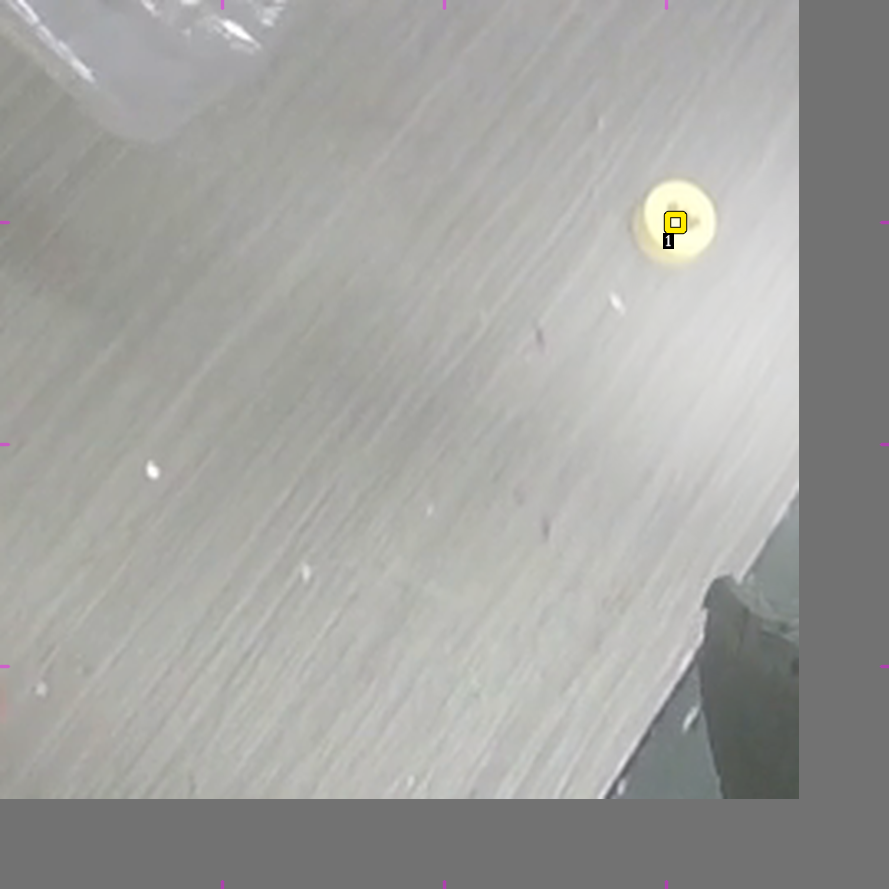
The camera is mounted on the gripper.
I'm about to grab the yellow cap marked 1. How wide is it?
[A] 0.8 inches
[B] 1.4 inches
[B]

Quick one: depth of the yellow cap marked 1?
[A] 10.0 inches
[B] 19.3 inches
[B]

